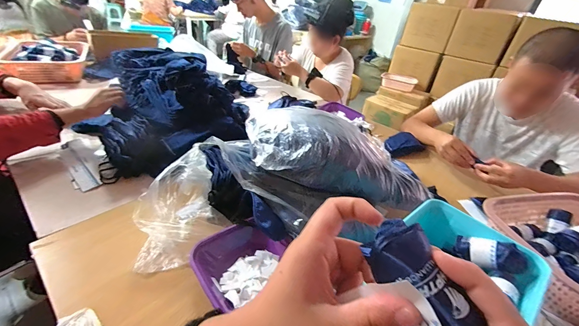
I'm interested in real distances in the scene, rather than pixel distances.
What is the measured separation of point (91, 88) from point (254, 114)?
81.8cm

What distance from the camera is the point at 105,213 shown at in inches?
23.86

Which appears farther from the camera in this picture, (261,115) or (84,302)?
(261,115)

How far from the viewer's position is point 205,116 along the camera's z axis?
32.63 inches

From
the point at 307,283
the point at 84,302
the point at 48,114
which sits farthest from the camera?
the point at 48,114

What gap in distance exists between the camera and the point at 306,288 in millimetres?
193

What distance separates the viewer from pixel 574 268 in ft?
1.728

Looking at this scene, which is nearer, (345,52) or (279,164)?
(279,164)

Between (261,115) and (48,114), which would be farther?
(261,115)

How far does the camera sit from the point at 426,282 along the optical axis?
0.158 meters

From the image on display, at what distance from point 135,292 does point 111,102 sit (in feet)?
2.075

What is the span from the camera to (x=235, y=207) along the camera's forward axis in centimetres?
59.2

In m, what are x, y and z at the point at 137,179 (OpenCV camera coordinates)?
(-0.399, 0.044, 0.700)

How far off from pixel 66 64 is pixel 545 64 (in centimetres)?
181.6

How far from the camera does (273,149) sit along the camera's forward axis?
0.549m

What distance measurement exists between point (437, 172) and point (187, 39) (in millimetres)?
1329

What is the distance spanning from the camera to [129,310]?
1.452 feet

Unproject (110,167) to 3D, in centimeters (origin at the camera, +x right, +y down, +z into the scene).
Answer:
(-48.8, 1.1, 72.7)

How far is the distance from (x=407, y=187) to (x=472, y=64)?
238.1 cm

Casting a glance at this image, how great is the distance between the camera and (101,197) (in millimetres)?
649

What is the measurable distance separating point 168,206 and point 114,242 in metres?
0.119

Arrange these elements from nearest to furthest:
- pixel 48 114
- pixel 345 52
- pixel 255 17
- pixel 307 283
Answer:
pixel 307 283, pixel 48 114, pixel 345 52, pixel 255 17

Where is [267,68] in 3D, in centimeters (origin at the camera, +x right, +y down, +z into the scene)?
(-14.8, -62.8, 177.8)
